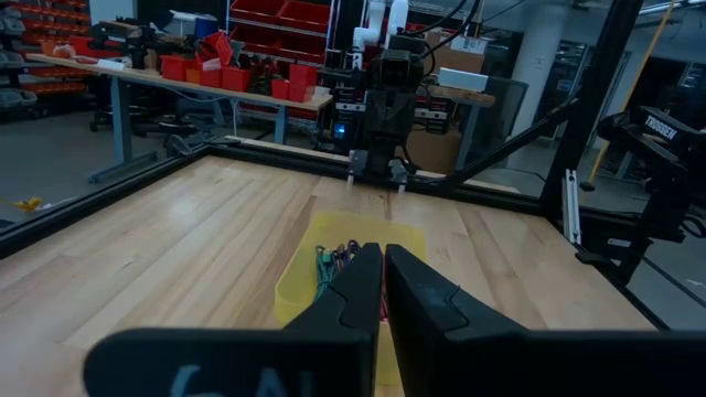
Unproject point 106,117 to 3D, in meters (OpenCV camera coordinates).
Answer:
(-2.667, -0.906, 3.781)

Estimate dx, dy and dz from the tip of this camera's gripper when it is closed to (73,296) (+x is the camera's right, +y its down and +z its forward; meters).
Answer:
(-0.274, 0.069, 0.221)

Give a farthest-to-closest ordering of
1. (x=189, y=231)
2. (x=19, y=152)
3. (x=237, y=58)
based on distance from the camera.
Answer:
1. (x=19, y=152)
2. (x=237, y=58)
3. (x=189, y=231)

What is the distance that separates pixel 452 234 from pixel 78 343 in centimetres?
49.8

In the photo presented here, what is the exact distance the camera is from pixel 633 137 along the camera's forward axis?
742 millimetres

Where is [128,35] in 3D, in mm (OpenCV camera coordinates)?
(-1566, -1146, 2434)

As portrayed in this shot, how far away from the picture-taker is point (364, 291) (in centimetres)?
7.4

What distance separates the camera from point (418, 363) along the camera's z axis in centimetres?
7.5

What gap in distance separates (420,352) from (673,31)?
5899mm

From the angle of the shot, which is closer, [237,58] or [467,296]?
[467,296]

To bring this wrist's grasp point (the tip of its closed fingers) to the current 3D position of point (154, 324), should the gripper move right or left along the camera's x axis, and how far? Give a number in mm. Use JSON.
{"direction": "left", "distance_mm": 189}

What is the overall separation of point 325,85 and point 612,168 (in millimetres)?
3781

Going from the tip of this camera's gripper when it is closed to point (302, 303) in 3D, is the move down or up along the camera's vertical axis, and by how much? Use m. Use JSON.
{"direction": "down", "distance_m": 0.088}

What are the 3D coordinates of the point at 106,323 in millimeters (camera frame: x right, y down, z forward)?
(-217, 106, 308)

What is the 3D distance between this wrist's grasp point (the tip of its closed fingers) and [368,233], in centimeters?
44.0

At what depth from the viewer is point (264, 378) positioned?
3.5cm

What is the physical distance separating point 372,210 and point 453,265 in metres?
0.188

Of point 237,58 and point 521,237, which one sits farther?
point 237,58

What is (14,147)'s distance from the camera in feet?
9.570

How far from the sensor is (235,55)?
7.926 feet

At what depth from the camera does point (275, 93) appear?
7.485ft

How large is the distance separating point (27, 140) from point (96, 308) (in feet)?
12.699

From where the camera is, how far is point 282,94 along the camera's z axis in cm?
228.7

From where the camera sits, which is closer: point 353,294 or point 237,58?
point 353,294

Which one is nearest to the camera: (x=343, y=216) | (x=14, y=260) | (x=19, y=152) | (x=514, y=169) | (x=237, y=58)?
(x=14, y=260)

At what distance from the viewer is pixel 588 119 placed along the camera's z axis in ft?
2.235

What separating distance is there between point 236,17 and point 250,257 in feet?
15.917
